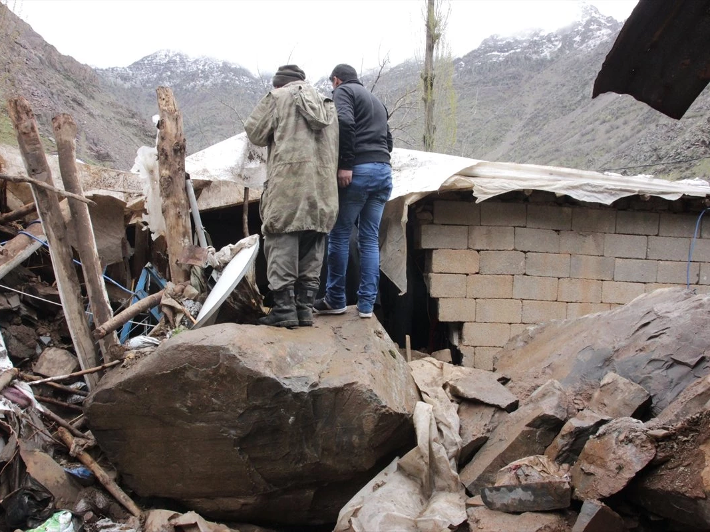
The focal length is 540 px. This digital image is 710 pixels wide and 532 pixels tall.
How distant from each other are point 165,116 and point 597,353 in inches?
161

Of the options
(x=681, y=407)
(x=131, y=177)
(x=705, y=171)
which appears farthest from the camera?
(x=705, y=171)

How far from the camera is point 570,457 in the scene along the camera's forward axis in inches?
131

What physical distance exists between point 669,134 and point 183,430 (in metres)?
22.6

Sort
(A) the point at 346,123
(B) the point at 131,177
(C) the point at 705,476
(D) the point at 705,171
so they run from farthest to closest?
(D) the point at 705,171 > (B) the point at 131,177 > (A) the point at 346,123 > (C) the point at 705,476

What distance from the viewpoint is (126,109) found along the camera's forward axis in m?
38.8

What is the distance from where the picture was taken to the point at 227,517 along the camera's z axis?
11.5 feet

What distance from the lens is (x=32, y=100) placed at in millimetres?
27942

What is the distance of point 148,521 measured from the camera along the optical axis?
3.21 meters

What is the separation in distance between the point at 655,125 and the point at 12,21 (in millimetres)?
24961

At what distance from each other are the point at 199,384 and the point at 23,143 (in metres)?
2.44

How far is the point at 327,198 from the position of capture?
3.67 m

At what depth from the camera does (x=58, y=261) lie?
407 cm

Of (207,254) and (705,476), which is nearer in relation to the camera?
(705,476)

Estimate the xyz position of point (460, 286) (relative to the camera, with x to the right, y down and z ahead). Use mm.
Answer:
(1278, 253, 6592)

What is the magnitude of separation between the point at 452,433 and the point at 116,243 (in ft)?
13.2

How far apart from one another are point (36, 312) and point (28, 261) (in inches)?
26.0

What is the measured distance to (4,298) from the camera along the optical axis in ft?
14.5

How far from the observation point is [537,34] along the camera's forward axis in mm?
58990

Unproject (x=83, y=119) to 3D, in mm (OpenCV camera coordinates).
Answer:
(-15903, -8596, 31182)

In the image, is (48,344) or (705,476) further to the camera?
(48,344)

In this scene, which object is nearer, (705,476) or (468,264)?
(705,476)

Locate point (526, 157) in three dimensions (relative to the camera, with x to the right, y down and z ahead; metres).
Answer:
(9.37, -5.93, 30.00)
